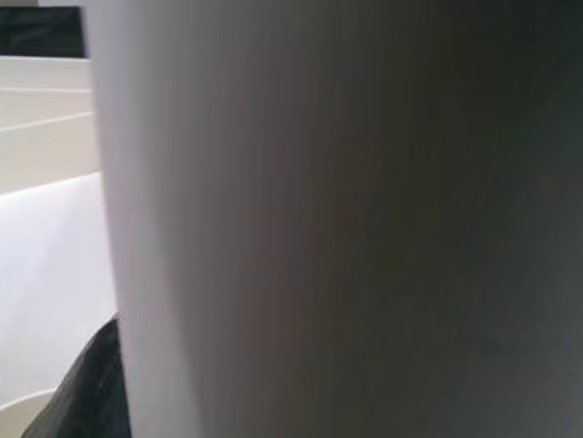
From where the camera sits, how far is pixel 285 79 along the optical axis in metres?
0.047

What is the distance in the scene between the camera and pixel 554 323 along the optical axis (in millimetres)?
53

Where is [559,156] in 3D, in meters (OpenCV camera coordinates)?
(0.020, -0.005, 0.047)

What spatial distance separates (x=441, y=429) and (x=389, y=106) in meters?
0.031

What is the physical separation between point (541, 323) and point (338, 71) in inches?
1.08

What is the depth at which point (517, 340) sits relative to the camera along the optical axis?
0.054 meters

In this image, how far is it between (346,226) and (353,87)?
11 mm

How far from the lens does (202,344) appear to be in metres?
0.060

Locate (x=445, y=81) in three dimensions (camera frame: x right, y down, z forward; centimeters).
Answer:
(1.1, -1.0, 4.5)

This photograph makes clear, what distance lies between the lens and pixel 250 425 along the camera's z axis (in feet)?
0.198

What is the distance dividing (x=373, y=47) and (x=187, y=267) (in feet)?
0.087

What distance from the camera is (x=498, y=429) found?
5.8cm

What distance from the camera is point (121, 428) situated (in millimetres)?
66

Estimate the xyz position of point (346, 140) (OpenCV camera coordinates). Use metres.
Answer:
(0.004, -0.006, 0.048)

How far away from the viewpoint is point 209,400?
0.199 feet

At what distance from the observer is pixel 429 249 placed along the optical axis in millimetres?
51

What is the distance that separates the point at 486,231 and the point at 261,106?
20 mm
